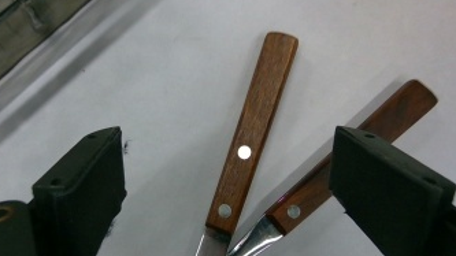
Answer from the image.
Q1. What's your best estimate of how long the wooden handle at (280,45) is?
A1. 9.6 cm

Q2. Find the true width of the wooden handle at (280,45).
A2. 1.4 cm

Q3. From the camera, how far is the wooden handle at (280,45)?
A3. 14.2 cm

